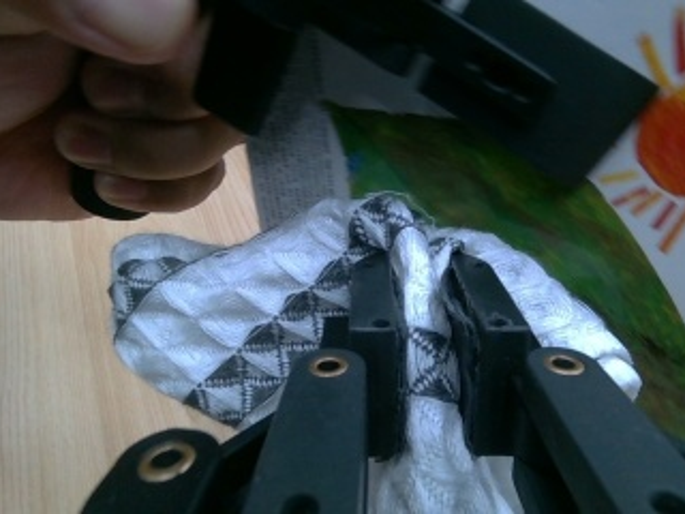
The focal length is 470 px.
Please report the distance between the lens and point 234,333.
0.12 meters

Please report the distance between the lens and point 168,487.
0.07 meters

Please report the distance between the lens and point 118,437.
0.24 meters

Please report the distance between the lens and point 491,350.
0.09 meters

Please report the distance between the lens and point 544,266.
0.12 meters

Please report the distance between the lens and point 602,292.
0.12 meters

